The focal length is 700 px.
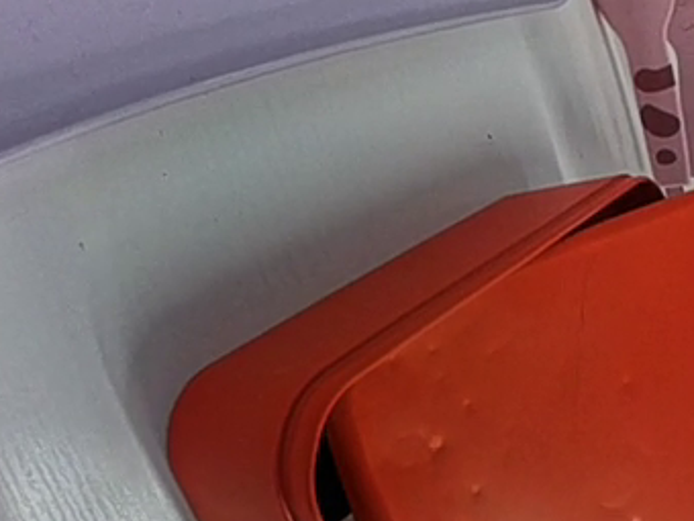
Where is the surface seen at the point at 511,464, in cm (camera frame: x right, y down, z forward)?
(4.0, 4.9, 16.0)

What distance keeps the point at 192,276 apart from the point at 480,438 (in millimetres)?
84

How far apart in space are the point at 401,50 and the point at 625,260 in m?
0.108

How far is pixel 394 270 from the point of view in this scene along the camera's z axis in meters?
0.208

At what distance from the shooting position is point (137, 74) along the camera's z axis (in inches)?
6.82

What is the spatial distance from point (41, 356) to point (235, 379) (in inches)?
1.85

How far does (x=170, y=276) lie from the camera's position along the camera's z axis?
17.6cm

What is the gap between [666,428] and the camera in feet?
0.610

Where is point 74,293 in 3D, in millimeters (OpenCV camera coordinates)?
(-66, 7, 159)

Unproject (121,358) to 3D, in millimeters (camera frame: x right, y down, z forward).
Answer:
(-56, 23, 165)

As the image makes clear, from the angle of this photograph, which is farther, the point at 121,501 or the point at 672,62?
the point at 672,62

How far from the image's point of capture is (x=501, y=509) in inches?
6.16

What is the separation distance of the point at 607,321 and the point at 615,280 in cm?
1.2

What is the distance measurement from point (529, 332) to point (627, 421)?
4.3 cm

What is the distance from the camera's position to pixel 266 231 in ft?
0.643

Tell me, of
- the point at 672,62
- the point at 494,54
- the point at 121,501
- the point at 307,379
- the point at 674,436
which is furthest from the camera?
the point at 672,62

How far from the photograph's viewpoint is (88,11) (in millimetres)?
165

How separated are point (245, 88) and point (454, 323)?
0.091 m

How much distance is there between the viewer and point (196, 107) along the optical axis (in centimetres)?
18.6

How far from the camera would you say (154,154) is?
0.577 ft

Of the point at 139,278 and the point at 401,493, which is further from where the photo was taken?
the point at 139,278

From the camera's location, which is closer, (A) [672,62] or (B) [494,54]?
(B) [494,54]

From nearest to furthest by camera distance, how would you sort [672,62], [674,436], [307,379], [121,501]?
[307,379] < [121,501] < [674,436] < [672,62]
